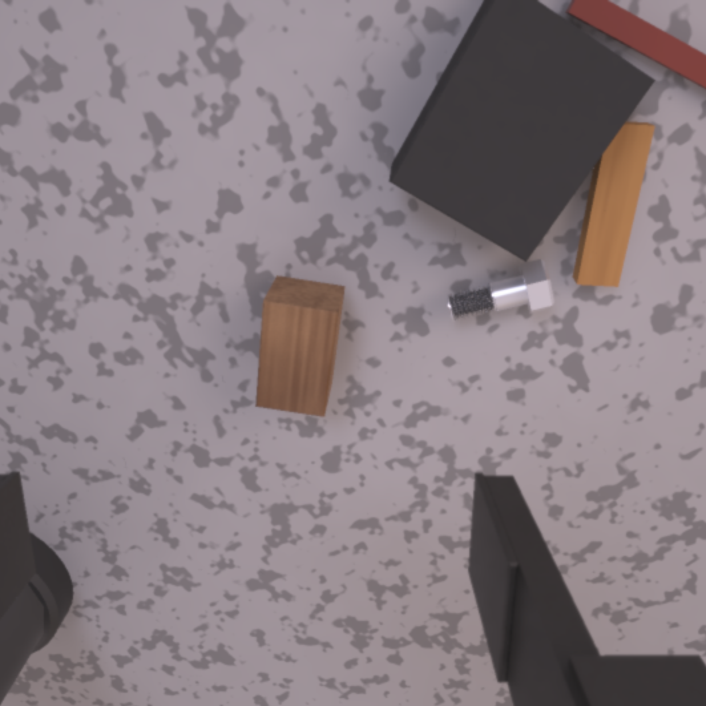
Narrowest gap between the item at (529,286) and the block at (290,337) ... 41 millimeters
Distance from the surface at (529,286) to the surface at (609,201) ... 42 millimeters
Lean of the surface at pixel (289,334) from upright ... 90°
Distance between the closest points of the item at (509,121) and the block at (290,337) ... 52 millimeters
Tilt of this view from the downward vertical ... 27°
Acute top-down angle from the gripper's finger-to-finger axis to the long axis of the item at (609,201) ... 89°
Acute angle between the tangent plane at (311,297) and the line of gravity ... 0°
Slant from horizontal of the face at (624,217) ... 0°
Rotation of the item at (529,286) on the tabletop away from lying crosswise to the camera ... 17°
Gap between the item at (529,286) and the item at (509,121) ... 9 millimeters
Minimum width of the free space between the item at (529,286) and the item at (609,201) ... 11 millimeters
